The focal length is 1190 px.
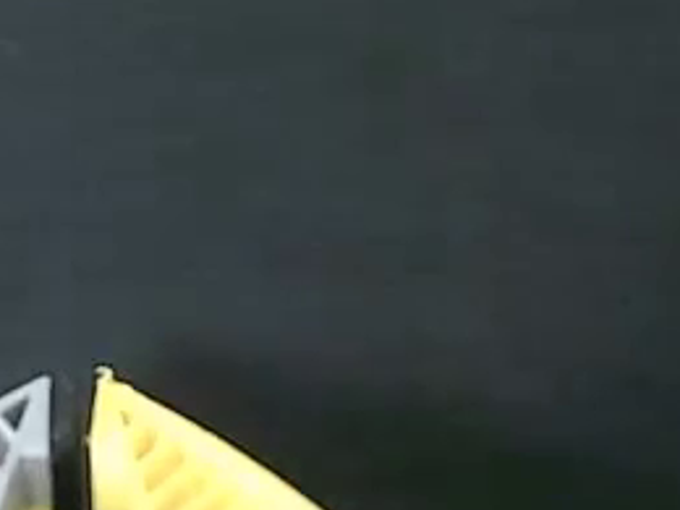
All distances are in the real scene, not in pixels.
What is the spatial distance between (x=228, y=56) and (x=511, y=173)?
35mm

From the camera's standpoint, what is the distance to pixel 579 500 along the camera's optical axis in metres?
0.138

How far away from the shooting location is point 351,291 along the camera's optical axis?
13.7 centimetres

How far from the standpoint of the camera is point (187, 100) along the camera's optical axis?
0.450ft

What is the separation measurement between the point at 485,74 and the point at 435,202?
0.016 metres

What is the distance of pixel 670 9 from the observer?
0.471ft

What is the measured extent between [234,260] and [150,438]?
0.090 ft

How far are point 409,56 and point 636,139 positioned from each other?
2.7cm

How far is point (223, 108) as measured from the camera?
0.138m

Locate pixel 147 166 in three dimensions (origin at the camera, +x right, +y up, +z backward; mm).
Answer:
(-22, 10, -136)

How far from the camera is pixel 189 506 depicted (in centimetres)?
10.6

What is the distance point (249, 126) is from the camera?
13.8cm

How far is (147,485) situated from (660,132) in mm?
72

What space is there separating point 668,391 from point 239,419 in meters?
0.047

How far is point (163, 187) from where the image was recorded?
0.136 m

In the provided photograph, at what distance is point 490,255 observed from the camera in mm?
139

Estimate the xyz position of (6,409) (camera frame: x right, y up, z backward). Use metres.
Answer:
(-0.033, -0.015, -0.114)

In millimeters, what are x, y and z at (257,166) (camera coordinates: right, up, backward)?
(-9, 10, -137)
